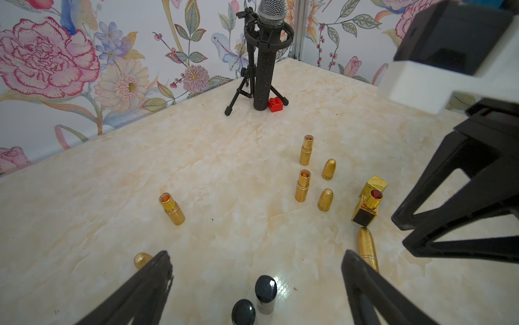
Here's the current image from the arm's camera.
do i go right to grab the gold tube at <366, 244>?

yes

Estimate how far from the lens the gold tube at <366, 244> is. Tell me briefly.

The depth is 23.7 cm.

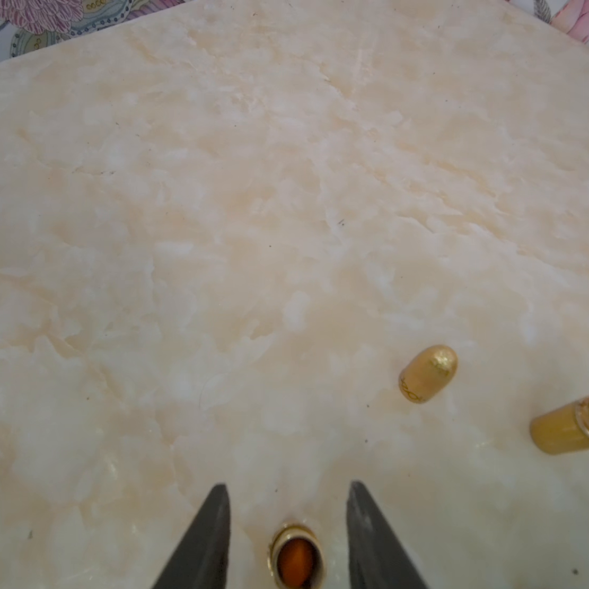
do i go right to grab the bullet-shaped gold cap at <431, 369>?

yes

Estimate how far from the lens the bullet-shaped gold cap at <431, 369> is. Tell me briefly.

The depth is 16.2 cm.

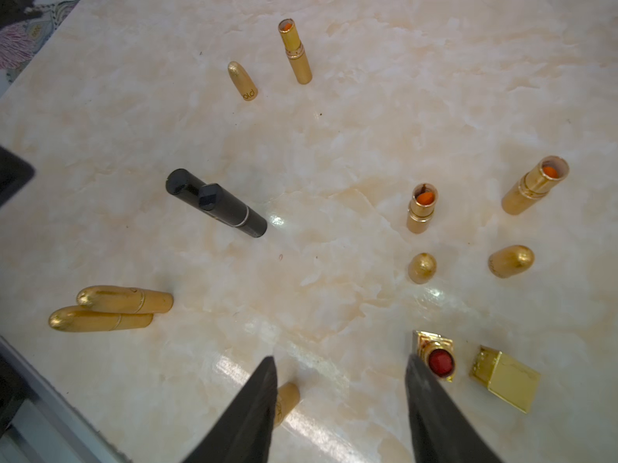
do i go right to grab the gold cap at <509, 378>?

yes

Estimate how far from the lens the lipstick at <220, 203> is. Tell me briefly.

The depth is 18.9 cm.

